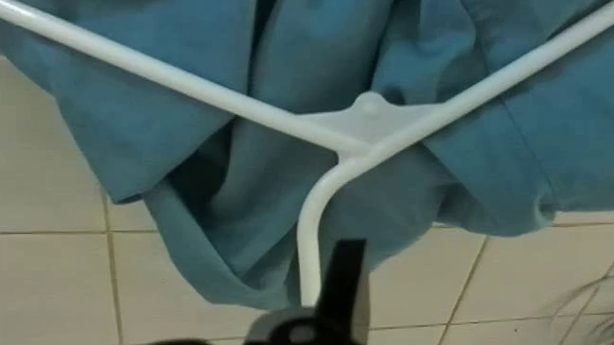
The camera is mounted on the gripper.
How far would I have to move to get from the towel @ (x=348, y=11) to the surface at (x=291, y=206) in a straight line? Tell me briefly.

Around 3.2 inches.

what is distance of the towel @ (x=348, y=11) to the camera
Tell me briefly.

Somewhere near 8.6 inches.

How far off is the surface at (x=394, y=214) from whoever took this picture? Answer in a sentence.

It's about 9.8 inches away.

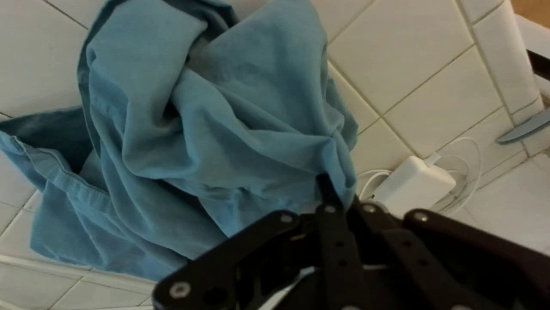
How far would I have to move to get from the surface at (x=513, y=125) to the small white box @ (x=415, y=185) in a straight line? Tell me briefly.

Around 6.1 inches.

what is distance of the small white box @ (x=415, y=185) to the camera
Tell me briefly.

Somewhere near 15.8 inches.

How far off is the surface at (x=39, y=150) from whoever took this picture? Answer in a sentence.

It's about 10.8 inches away.

